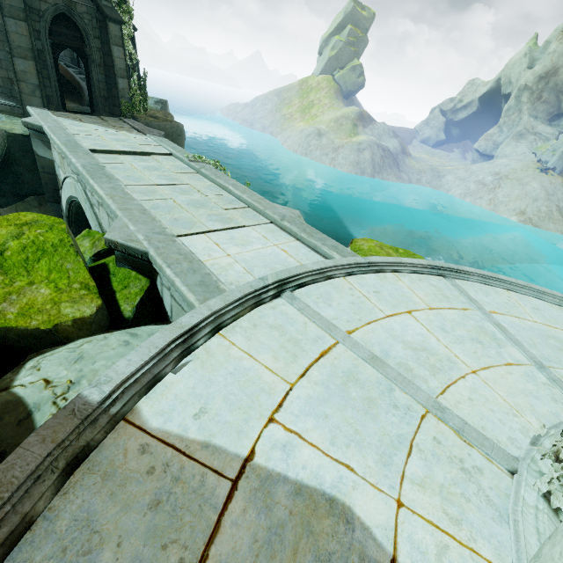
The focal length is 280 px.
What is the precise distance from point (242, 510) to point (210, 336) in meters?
1.96

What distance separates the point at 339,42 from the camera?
59.1 metres

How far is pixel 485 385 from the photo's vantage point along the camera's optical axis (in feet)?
13.8

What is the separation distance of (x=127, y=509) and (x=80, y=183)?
870 cm

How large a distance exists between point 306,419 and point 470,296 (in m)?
5.28

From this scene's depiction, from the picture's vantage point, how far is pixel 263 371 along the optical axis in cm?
357

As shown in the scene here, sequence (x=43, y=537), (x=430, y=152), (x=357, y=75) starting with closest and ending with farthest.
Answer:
(x=43, y=537)
(x=357, y=75)
(x=430, y=152)

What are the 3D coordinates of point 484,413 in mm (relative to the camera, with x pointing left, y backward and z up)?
(-2726, -3785, -1768)

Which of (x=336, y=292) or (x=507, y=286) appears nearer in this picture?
(x=336, y=292)

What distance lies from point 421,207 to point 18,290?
4582 centimetres

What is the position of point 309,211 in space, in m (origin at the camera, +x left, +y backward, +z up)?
(-3.65, -37.03, 9.20)

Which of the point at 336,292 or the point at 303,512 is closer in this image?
the point at 303,512

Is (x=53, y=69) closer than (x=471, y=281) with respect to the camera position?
No

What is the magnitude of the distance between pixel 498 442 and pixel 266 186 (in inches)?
1687

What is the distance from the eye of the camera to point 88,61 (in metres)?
12.7

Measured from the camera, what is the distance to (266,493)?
98.9 inches

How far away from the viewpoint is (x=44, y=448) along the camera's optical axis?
2275 mm

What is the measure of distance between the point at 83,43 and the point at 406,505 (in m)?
18.6

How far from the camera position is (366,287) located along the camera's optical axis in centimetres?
583

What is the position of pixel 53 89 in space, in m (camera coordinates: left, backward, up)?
(9.92, -12.23, 8.35)

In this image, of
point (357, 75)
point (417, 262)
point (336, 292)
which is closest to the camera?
point (336, 292)

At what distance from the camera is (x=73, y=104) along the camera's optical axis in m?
14.9

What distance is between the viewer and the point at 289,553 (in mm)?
2215
